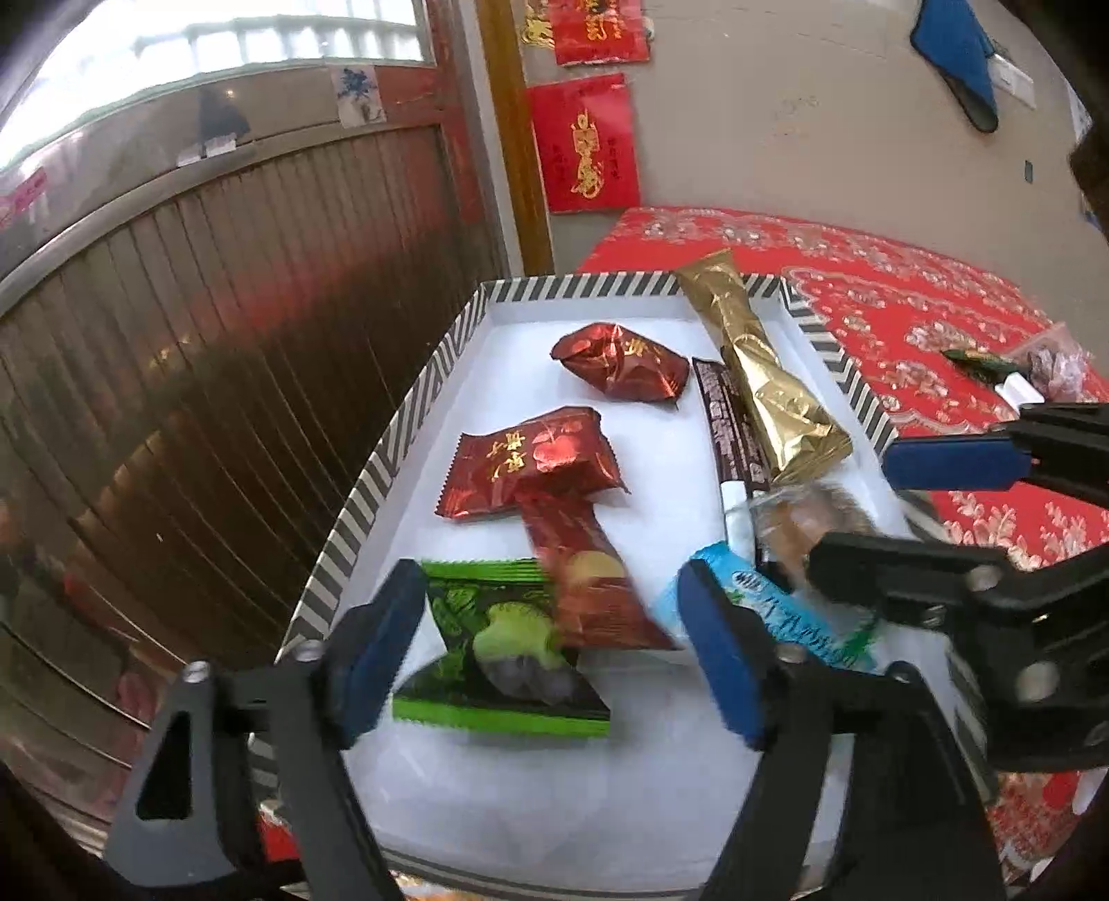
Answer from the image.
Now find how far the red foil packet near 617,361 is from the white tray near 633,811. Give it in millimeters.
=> 201
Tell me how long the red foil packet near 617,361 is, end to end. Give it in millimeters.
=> 71
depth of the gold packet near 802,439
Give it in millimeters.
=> 163
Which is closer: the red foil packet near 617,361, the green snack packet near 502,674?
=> green snack packet
